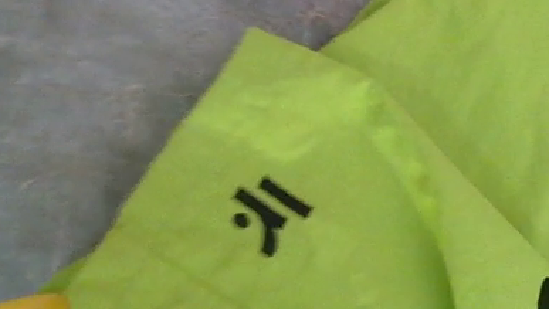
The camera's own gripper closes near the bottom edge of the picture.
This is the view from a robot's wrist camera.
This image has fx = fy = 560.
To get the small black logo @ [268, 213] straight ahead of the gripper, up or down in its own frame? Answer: For pointing at the small black logo @ [268, 213], the required vertical shift in the gripper's own frame is down.
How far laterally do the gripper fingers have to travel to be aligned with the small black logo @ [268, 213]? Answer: 1.4 cm to the left to line up with the small black logo @ [268, 213].
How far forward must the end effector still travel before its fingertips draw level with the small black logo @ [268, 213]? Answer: Close to 11.7 cm.
